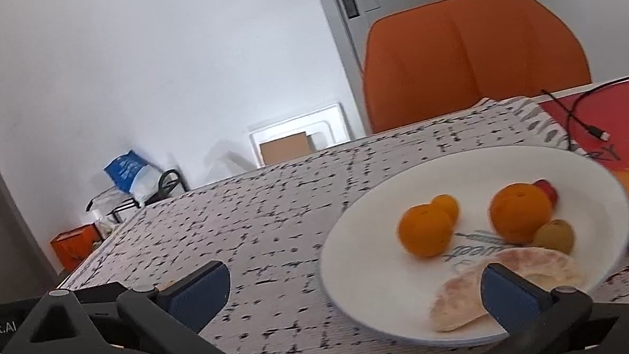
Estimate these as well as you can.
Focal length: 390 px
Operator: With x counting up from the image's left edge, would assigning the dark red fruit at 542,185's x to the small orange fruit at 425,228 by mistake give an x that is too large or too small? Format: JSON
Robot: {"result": "too large"}
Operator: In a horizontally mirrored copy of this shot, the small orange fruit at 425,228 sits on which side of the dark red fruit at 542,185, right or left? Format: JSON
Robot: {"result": "right"}
